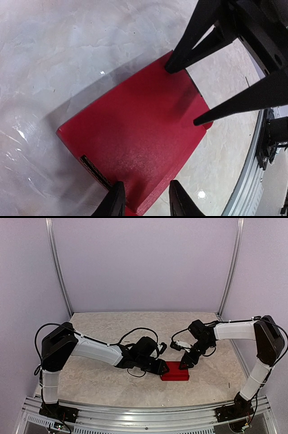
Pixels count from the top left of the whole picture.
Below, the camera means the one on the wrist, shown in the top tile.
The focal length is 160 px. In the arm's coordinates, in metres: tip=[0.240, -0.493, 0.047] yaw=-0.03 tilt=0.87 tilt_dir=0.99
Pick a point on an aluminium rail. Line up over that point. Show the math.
Aluminium rail: at (252, 180)
Where the gripper would land: (137, 183)
Gap right in the picture ≈ 0.278 m
Gap up in the picture ≈ -0.061 m
Picture right, in the arm's axes = (cos(yaw), sin(yaw)) = (cos(-0.03), sin(-0.03)) = (1.000, -0.030)
Picture up, in the arm's axes = (-sin(yaw), cos(yaw)) = (0.030, 1.000)
Move = gap right * picture right + gap up * picture up = 0.278 * (1.000, -0.030) + (-0.061) * (0.030, 1.000) = (0.276, -0.069) m
Target = tip + move = (0.240, -0.493) + (0.276, -0.069) = (0.516, -0.562) m
Length of the move = sqrt(0.276^2 + (-0.069)^2) = 0.284 m
Lined up already (within 0.02 m)? 0.284 >= 0.02, so no
